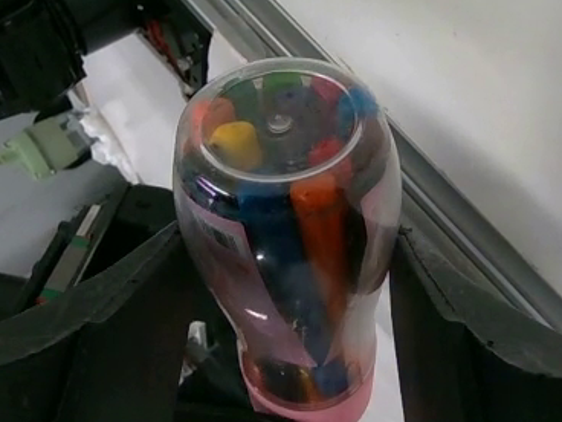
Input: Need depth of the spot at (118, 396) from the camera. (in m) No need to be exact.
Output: roughly 0.10 m
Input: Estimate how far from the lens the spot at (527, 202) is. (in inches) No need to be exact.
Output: roughly 10 in
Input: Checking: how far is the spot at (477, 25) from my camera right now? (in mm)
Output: roughly 221 mm
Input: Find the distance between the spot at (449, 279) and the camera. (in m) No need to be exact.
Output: roughly 0.10 m
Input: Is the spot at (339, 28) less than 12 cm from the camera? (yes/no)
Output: no
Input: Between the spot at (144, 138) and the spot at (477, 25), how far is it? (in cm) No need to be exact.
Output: roughly 60 cm
